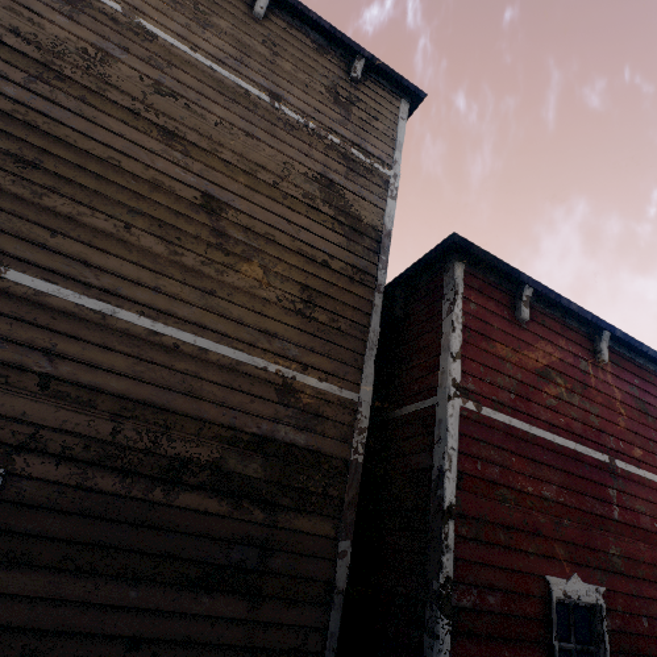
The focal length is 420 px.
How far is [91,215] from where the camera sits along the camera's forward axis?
4572 mm

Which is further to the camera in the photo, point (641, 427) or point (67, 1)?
point (641, 427)

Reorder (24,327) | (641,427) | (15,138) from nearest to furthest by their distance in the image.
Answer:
(24,327), (15,138), (641,427)

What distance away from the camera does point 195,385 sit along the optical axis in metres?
4.39

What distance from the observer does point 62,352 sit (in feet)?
12.9

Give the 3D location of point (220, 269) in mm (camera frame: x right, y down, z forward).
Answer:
(-1276, -679, 5063)

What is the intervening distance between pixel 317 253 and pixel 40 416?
3722 mm

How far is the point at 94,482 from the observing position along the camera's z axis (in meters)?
3.63

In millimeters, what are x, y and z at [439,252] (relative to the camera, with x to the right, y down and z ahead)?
(1479, -996, 5742)

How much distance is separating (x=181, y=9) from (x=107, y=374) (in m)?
5.39

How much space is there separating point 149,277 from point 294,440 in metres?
2.38

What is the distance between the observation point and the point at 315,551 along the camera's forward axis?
430cm

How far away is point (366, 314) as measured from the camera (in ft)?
19.3

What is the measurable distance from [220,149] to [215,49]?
5.76 ft

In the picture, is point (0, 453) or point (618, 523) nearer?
point (0, 453)

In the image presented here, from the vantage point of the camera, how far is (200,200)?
5285 mm

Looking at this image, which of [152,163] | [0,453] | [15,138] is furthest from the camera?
[152,163]

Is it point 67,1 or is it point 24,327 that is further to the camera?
point 67,1

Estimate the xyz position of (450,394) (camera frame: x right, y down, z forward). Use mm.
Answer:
(1405, 770, 4780)

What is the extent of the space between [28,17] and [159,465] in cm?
528

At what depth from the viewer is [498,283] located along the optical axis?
6008 mm

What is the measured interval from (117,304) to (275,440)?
2.16m

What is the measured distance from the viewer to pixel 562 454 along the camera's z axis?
211 inches
